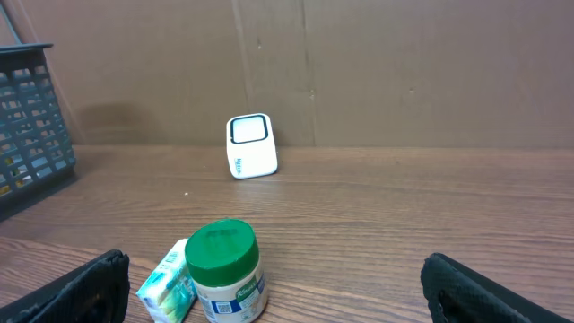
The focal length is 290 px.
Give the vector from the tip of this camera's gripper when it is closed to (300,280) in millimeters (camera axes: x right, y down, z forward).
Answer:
(18, 98, 226)

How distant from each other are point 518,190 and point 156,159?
71.1 centimetres

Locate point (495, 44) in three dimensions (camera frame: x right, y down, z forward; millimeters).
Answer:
(346, -190, 472)

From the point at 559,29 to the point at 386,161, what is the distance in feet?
1.055

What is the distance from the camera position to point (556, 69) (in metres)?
0.462

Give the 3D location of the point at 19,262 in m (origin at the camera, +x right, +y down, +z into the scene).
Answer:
(-0.375, 0.145, 0.408)

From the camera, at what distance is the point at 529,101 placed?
491 millimetres

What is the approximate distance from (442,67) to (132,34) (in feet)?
2.231

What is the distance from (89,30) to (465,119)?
88.3 cm

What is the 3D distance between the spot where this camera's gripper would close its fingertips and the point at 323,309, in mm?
224

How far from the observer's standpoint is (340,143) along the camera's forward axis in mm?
635

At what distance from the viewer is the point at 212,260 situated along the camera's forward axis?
0.247 m

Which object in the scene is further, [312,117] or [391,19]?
[312,117]

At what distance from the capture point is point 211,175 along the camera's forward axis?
58.8 cm

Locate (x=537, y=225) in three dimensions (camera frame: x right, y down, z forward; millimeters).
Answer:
(308, 80, 349)

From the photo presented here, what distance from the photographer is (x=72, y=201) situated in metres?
0.556

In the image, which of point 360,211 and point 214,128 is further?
point 214,128

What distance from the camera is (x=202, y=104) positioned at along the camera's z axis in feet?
2.321

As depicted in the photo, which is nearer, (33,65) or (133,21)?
(33,65)

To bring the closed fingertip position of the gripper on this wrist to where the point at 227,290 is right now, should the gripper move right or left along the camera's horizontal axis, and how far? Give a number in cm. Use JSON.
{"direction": "left", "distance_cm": 4.9}

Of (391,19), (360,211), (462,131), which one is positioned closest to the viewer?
(360,211)

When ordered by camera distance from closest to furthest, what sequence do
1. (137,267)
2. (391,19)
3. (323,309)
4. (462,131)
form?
(323,309) < (137,267) < (391,19) < (462,131)

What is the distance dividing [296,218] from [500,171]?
1.119ft

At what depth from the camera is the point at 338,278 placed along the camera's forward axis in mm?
316

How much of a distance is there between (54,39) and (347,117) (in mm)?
806

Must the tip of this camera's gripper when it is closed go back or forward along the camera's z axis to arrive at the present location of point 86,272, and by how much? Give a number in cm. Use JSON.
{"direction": "back", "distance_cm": 1.9}

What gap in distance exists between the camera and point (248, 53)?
61.5 cm
